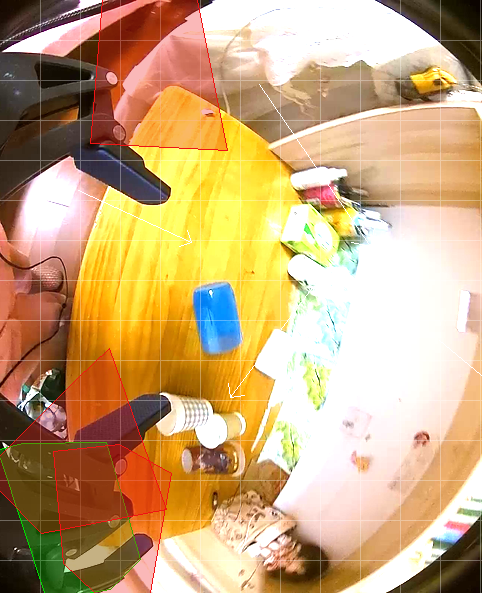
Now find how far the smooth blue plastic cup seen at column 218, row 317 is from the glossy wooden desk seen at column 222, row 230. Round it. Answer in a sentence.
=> The Euclidean distance from the glossy wooden desk seen at column 222, row 230 to the smooth blue plastic cup seen at column 218, row 317 measures 6 in.
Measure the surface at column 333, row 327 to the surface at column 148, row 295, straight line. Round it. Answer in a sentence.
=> The direct distance between the surface at column 333, row 327 and the surface at column 148, row 295 works out to 17 in.
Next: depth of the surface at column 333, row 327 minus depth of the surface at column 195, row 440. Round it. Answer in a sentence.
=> Taking the surface at column 195, row 440 as the reference, the surface at column 333, row 327 is farther away by 5 in.
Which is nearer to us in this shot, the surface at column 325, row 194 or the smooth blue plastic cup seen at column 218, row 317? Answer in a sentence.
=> Out of the surface at column 325, row 194 and the smooth blue plastic cup seen at column 218, row 317, closest to the camera is the smooth blue plastic cup seen at column 218, row 317.
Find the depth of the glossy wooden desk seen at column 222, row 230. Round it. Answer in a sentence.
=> The glossy wooden desk seen at column 222, row 230 has a depth from the camera of 15 in.
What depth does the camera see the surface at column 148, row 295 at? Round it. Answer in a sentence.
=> The surface at column 148, row 295 has a depth from the camera of 12 in.
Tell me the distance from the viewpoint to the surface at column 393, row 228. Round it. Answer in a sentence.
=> The photo places the surface at column 393, row 228 at a depth of 18 in.
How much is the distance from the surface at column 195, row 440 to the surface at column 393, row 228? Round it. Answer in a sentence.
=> As the crow flies, the surface at column 195, row 440 to the surface at column 393, row 228 is 26 in.
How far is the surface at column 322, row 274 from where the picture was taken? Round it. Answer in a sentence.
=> The surface at column 322, row 274 has a depth from the camera of 19 in.
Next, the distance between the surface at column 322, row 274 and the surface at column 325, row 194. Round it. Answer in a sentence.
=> The surface at column 325, row 194 lies at a distance from the surface at column 322, row 274 of about 7 in.
